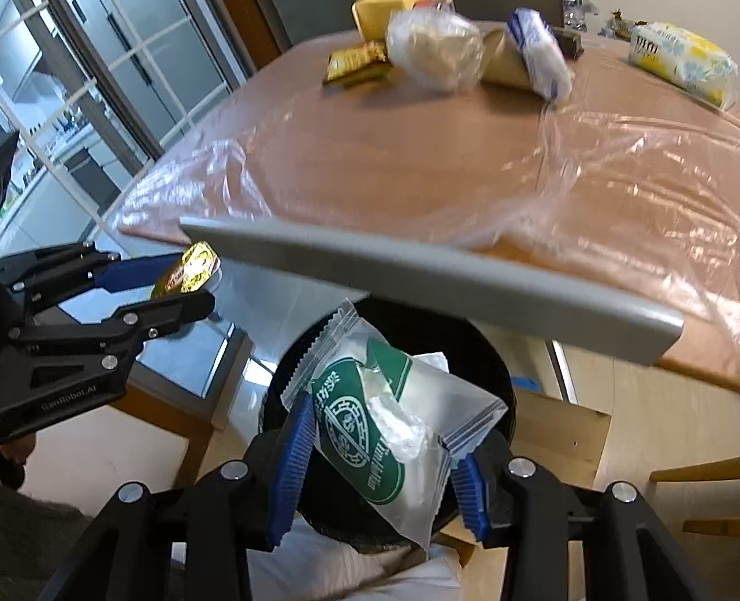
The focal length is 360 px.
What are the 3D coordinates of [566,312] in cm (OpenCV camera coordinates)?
(7.7, 0.4, 12.4)

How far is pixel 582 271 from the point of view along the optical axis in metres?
0.140

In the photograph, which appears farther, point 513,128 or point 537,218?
point 513,128

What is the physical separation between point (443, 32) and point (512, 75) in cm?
6.5

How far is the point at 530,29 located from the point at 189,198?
30.2cm

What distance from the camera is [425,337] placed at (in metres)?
0.350

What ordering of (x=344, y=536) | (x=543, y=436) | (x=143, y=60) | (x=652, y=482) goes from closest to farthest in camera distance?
(x=344, y=536), (x=543, y=436), (x=652, y=482), (x=143, y=60)

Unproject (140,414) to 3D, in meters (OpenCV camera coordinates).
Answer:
(-0.643, 0.308, 0.804)

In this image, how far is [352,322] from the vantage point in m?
0.129

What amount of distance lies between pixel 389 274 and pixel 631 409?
98.2 centimetres

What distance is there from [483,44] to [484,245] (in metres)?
0.195

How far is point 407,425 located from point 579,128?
23.2 centimetres

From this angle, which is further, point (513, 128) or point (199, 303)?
point (513, 128)

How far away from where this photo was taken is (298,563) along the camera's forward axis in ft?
1.038

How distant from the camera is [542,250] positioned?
0.497 feet

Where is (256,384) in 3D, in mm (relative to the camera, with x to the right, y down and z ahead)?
(-385, 281, 1139)

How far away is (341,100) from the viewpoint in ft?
0.966

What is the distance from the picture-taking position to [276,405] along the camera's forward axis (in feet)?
1.083

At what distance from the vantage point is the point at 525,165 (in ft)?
0.612

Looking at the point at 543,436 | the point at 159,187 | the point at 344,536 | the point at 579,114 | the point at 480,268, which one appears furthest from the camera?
the point at 543,436

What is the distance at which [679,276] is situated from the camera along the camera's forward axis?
0.404ft

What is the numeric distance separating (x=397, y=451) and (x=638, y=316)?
0.339 ft

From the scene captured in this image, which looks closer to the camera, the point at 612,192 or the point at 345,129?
the point at 612,192
